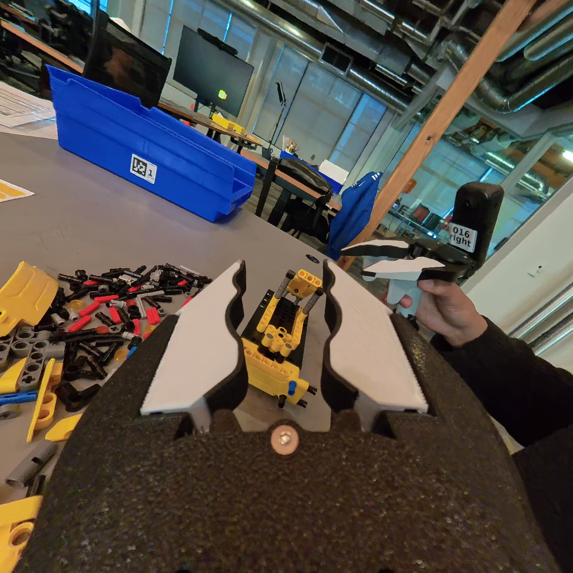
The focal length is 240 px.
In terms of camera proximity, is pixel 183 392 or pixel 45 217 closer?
pixel 183 392

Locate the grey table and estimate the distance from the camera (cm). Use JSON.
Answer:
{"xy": [102, 235], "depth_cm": 26.1}

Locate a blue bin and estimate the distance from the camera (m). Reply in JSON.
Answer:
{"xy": [145, 152], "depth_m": 0.375}

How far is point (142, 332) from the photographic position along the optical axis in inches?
7.46

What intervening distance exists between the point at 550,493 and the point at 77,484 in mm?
311

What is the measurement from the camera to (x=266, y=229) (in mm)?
545

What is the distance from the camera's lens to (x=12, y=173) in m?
0.274

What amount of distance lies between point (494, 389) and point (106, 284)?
47.5 centimetres

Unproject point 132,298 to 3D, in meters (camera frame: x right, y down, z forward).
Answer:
(-0.135, 0.011, 0.210)

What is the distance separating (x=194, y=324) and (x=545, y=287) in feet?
11.020

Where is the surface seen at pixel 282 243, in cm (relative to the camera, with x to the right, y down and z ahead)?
(-0.8, -9.2, 52.0)

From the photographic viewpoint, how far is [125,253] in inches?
10.07

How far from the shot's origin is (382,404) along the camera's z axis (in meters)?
0.063

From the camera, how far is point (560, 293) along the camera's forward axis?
2177 millimetres

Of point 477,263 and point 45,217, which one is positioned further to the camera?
point 477,263

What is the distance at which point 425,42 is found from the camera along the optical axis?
123.24 inches

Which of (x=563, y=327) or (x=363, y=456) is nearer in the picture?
(x=363, y=456)

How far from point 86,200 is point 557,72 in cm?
394.6

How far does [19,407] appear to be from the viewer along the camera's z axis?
11.9 cm
